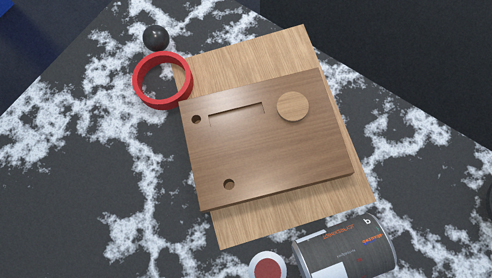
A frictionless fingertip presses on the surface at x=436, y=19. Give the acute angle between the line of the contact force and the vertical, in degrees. 90 deg
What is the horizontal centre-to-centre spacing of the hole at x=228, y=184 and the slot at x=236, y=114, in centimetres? 11 cm
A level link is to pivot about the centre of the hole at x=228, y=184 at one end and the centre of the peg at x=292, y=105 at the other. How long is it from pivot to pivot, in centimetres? 15 cm
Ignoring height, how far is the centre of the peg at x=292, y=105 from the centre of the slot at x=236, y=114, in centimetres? 8 cm
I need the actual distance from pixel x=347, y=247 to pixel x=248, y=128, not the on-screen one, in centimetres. 21 cm
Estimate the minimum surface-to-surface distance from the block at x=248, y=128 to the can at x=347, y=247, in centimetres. 6 cm
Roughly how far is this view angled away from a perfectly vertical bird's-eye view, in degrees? 18 deg
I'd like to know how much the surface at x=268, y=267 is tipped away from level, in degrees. 0 deg
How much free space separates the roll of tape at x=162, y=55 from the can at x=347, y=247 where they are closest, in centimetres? 27 cm
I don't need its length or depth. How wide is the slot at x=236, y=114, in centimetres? 2 cm
